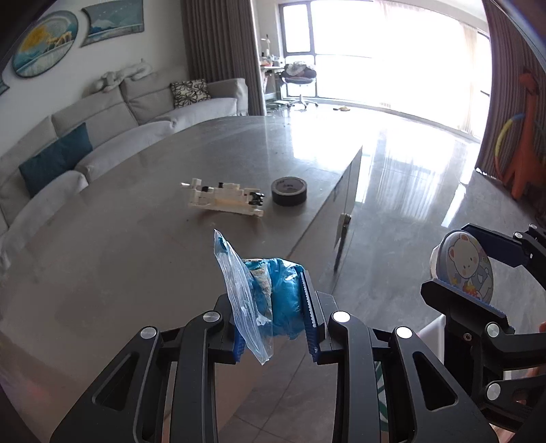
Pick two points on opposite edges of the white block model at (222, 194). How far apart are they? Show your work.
True size ≈ 4.0 cm
Edge pixels: (220, 211), (224, 182)
Apparent size = √((224 − 220)² + (211 − 182)²) = 29 px
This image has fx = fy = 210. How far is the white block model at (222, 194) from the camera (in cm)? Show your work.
Depth = focal length × true size ÷ apparent size = 210 × 4.0 ÷ 29 = 29.0 cm
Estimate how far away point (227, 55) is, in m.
1.669
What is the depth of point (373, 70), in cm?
247.1
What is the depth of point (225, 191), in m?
0.272
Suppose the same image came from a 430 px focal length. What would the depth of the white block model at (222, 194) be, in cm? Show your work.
Depth = focal length × true size ÷ apparent size = 430 × 4.0 ÷ 29 = 59.3 cm
